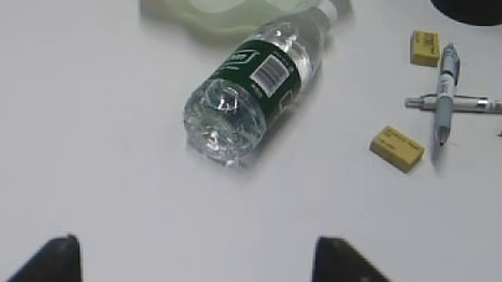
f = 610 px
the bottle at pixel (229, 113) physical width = 0.057 metres.
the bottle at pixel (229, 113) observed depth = 0.419 metres.
